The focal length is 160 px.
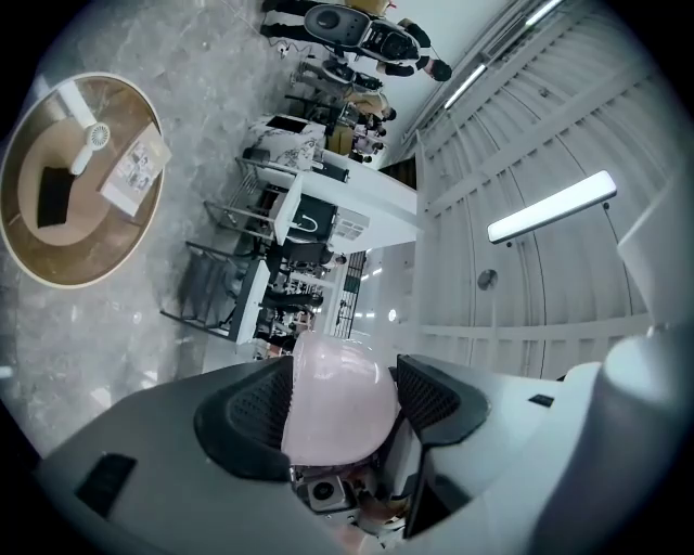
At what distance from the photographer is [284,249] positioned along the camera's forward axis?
2.049 meters

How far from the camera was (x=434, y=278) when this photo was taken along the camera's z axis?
2260mm

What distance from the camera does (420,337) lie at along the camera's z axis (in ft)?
6.509

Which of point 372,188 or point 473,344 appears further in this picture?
point 372,188

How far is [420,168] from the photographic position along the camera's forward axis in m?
2.907

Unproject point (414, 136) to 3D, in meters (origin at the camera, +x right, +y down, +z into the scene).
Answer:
(1.808, -3.807, 3.438)

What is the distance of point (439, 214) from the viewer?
2.493 m

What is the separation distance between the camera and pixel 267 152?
158.6 centimetres

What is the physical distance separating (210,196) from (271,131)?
979 mm

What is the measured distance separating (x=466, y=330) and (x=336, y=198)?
222.2 centimetres

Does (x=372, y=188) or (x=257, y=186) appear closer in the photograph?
(x=257, y=186)

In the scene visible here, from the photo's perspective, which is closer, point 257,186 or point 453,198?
point 257,186

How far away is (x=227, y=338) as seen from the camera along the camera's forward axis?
1.063m

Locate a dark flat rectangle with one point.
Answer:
[52,195]

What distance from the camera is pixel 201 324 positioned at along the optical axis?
129.7 centimetres

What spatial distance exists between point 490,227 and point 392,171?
3.378 meters

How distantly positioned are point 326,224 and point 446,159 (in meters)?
2.728

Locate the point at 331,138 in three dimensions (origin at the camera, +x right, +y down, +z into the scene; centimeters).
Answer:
(-29.2, -242.3, 235.5)
